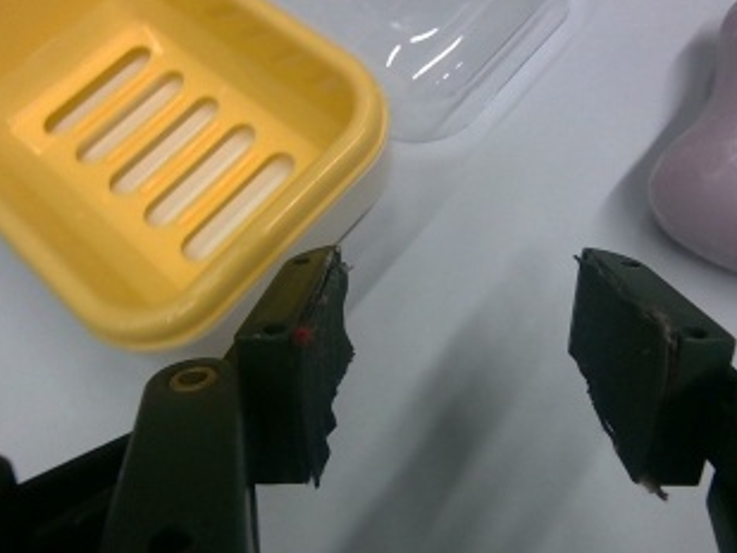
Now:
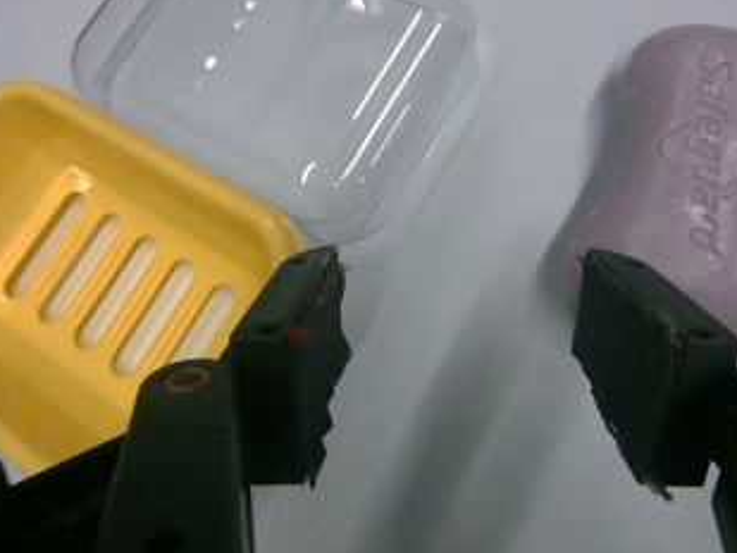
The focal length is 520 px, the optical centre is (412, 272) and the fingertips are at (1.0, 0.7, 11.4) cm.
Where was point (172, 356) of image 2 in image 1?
[212, 218]
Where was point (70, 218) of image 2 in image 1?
[130, 71]
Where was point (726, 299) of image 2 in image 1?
out of view
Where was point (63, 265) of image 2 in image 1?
[111, 113]
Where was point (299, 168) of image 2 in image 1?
[386, 48]
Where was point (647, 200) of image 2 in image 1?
out of view
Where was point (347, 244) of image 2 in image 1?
[416, 142]
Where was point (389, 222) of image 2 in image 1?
[463, 131]
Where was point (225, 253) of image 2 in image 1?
[292, 124]
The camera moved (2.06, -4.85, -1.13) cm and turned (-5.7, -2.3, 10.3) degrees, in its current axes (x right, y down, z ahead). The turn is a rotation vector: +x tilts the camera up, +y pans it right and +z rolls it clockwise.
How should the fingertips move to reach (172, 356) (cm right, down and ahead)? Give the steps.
Same point in image 1: (212, 218)
Lens distortion: small
Corrected for the turn = (212, 218) rotated by (5.7, 2.3, -10.3) degrees = (222, 201)
Disparity in y = 201 - 356 = -155 px
Pixels from centre = 201 - 272 = -71 px
Depth = (focal length * move down - pixels from centre * move ahead) / disparity = (520 * (-4.85) - (-71) * (-1.13)) / (-155) = (-2522 - 80.23) / (-155) = -2602.23 / (-155) = 16.8 cm
Right of the camera = (x - centre x) * depth / focal length = (172 - 412) * 16.8 / 520 = -7.8 cm
Down from the camera = (y - centre y) * depth / focal length = (356 - 272) * 16.8 / 520 = 2.7 cm
Offset = (right, down, depth) - fingertips = (-7.8, 2.7, 16.8) - (1.0, 0.7, 11.4) = (-8.8, 2.0, 5.4) cm
Is that point where the fingertips would close? no
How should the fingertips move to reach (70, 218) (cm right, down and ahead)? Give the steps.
Same point in image 1: (130, 71)
Lens distortion: small
Corrected for the turn = (130, 71) rotated by (5.7, 2.3, -10.3) degrees = (110, 68)
Disparity in y = 68 - 218 = -150 px
Pixels from centre = 68 - 272 = -204 px
Depth = (focal length * move down - pixels from centre * move ahead) / disparity = (520 * (-4.85) - (-204) * (-1.13)) / (-150) = (-2522 - 230.52) / (-150) = -2752.52 / (-150) = 18.4 cm
Right of the camera ~ -12.3 cm
Down from the camera ~ -1.9 cm
Offset = (right, down, depth) - fingertips = (-12.3, -1.9, 18.4) - (1.0, 0.7, 11.4) = (-13.3, -2.6, 7.0) cm
Is that point where the fingertips would close? no
